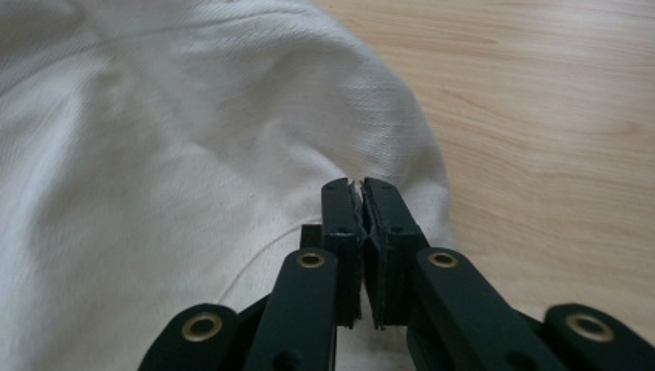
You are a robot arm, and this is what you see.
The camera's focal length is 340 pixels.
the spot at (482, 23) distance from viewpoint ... 23.3 cm
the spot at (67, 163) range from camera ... 14.0 cm
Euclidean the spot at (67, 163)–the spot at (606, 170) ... 24.3 cm
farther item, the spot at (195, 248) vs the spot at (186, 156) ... the spot at (186, 156)
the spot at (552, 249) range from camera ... 13.9 cm
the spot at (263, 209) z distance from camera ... 14.1 cm
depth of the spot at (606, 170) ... 15.9 cm
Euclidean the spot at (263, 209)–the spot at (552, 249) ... 12.2 cm
